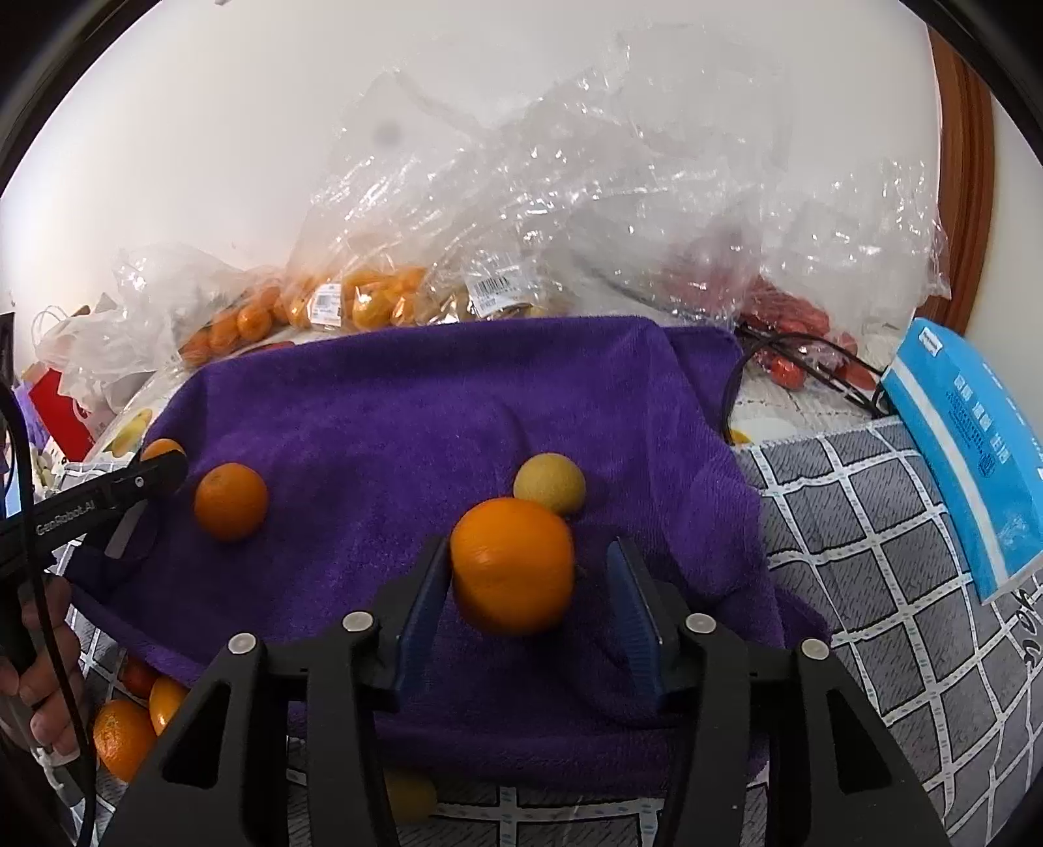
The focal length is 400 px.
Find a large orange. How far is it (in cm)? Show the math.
Pixel: (508, 548)
Endpoints: (452, 566), (573, 566)
Size in pixels = 573 - 452 = 121 px
Real size ≈ 3.4 cm
Depth = focal length × real size / size in pixels = 400 × 3.4 / 121 = 11.2 cm
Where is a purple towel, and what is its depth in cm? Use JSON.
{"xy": [378, 436], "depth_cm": 20.4}
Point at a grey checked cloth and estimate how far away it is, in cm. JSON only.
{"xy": [856, 528], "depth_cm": 13.4}
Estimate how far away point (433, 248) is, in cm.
29.4
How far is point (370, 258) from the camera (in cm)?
29.5
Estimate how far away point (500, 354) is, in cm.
22.2
